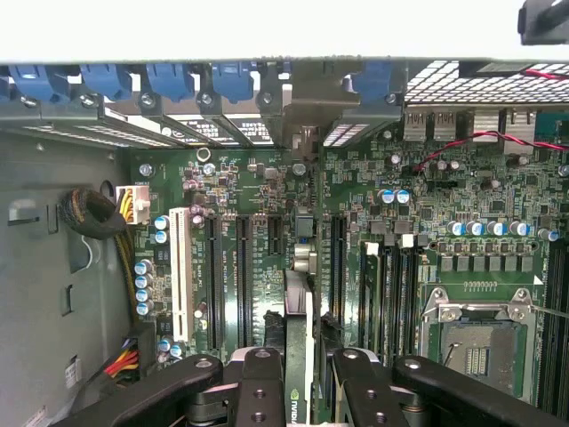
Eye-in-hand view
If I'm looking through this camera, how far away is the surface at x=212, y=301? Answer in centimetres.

23.5 cm

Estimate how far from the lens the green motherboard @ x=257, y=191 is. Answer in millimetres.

228 mm

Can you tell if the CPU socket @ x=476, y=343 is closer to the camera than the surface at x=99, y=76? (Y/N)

N

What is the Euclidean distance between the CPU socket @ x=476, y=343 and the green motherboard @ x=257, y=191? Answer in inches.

7.0 in

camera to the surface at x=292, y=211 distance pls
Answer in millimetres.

229 mm

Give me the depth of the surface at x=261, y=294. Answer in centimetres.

23.4 cm

